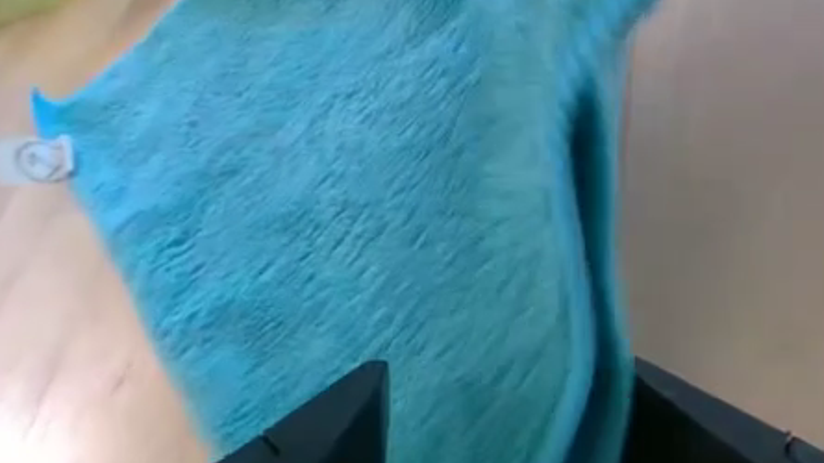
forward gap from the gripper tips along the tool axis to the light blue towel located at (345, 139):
8.1 centimeters
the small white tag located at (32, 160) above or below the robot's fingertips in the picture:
Above
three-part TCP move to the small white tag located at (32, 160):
20.4 centimeters left, 1.9 centimeters up and 18.7 centimeters forward
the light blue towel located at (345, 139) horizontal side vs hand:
Left
